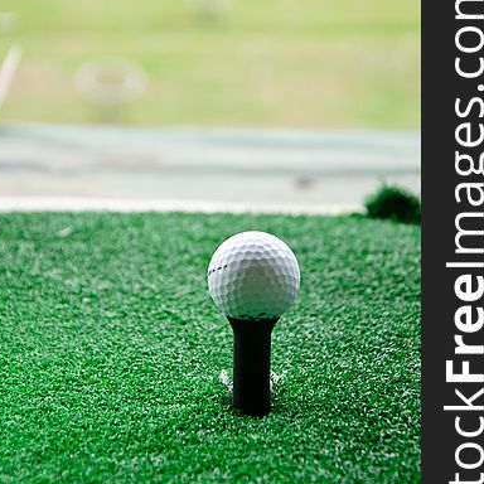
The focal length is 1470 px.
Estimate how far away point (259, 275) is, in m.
0.684
